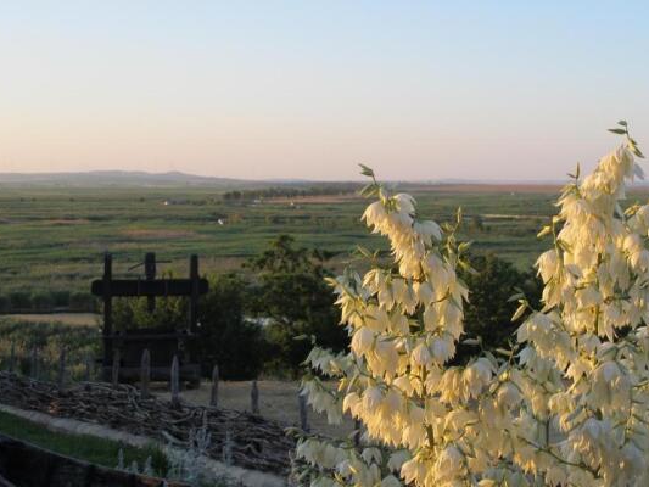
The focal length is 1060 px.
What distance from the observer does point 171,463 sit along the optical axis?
386 inches

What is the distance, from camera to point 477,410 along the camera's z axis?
4552mm

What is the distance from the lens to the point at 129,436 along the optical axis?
1200 cm

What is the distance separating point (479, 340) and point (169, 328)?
1364cm

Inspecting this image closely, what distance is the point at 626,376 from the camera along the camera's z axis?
4.25 m

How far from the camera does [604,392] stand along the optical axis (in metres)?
4.27

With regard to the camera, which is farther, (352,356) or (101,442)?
(101,442)

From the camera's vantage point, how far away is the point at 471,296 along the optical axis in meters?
21.3

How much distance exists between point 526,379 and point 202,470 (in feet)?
18.8

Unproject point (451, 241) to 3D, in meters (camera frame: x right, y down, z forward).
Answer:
(0.56, -0.01, 4.73)

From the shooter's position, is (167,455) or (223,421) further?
(223,421)

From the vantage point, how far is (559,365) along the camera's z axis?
4.81 meters

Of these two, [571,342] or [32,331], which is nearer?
[571,342]

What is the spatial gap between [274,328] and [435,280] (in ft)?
57.8

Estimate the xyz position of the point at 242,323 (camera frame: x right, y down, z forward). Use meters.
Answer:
(-1.61, 1.58, 21.06)

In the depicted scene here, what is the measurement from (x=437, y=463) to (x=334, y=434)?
31.7 feet

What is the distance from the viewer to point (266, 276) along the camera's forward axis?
890 inches

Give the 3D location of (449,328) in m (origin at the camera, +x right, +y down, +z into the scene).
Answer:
(0.54, 0.36, 4.56)

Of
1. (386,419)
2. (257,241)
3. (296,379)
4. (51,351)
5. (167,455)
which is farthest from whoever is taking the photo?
(257,241)

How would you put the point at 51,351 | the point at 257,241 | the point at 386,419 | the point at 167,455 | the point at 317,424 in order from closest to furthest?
the point at 386,419 < the point at 167,455 < the point at 317,424 < the point at 51,351 < the point at 257,241

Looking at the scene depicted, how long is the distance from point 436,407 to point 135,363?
12.7 meters

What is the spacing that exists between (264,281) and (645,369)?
18.2m

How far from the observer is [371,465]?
482cm
